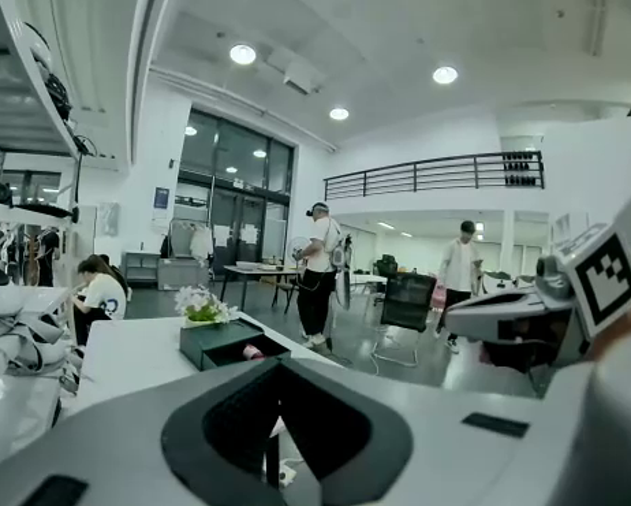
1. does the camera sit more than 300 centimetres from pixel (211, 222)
Yep.
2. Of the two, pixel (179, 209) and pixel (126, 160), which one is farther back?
Pixel (179, 209).
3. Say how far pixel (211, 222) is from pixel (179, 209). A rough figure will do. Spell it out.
Eighty-four centimetres.
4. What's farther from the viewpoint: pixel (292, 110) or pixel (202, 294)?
Pixel (292, 110).
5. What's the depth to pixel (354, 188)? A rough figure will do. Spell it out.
Six hundred twenty-six centimetres.
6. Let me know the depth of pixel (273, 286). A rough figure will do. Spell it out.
Five hundred thirty-eight centimetres.
